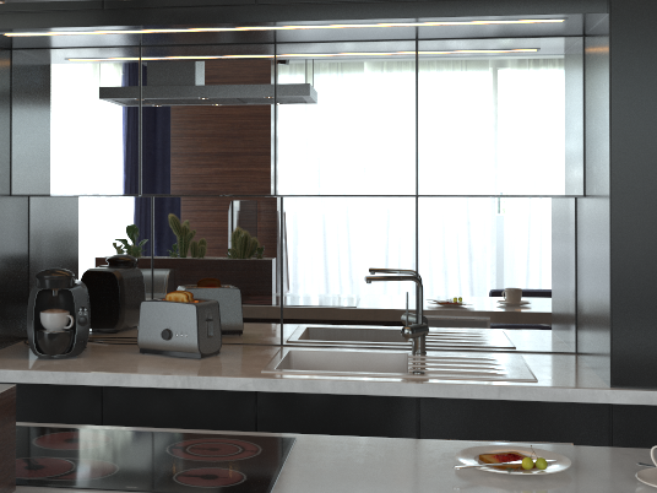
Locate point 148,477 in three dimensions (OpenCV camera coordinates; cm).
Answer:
(-36, 47, 219)

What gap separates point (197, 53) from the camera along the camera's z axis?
3850 mm

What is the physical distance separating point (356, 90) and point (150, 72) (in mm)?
749

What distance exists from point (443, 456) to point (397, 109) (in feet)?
5.43

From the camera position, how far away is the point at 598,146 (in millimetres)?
3488

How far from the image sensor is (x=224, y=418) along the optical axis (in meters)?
3.42

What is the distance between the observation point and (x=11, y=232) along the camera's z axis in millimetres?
3952

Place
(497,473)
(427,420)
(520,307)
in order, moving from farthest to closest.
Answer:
1. (520,307)
2. (427,420)
3. (497,473)

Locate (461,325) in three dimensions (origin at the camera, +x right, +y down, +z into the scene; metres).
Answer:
(0.48, 0.28, 4.03)

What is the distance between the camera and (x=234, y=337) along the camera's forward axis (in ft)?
13.4

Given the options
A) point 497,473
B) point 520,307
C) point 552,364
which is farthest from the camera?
point 520,307

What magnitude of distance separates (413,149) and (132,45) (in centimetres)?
108

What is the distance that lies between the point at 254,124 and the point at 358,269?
67 cm

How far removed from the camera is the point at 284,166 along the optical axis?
385 cm

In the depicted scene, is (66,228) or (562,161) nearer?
(562,161)

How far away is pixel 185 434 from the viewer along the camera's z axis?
2579 mm

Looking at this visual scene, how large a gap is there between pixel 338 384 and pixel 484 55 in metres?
1.26

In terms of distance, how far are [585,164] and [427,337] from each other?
2.75ft

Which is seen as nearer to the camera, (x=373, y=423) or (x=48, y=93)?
(x=373, y=423)

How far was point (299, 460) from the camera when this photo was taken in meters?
2.38

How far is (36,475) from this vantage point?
219 cm

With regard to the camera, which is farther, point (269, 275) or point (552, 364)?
point (269, 275)

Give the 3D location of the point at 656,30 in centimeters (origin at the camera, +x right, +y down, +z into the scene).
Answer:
(96, -64, 327)
